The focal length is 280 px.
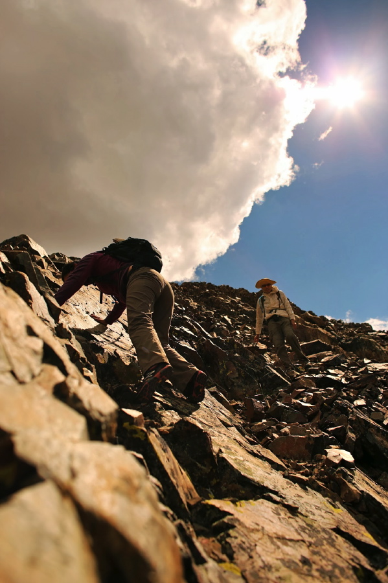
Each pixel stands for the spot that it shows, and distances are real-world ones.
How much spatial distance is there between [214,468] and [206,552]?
3.40 feet

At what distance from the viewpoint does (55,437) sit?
148 centimetres

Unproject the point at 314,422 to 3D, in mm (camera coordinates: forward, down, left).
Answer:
(5500, 2565, -2368)

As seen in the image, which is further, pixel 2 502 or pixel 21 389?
pixel 21 389

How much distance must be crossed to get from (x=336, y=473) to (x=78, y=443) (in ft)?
12.0

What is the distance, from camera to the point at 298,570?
2.05 m

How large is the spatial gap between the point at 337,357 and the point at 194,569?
9793 millimetres

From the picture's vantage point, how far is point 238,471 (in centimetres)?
316

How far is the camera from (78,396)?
2.03m

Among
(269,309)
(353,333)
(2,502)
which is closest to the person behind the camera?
(2,502)

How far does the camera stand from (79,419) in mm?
1751

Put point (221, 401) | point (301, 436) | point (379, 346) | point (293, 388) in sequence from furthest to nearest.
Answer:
point (379, 346) > point (293, 388) > point (221, 401) > point (301, 436)

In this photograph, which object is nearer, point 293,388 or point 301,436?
point 301,436

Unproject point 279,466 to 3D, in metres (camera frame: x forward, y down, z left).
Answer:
(3.96, 2.48, -1.21)

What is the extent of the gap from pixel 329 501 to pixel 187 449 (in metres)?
1.82

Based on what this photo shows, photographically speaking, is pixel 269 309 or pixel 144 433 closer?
pixel 144 433

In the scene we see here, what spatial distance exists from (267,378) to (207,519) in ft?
19.8

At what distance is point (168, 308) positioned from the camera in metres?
5.24

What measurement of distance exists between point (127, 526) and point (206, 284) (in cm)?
2167

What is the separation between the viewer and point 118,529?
1.20m

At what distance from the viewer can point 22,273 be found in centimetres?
372

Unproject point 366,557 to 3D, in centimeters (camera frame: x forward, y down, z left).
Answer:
(241, 229, -149)

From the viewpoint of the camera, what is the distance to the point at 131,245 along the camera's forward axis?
4934 mm
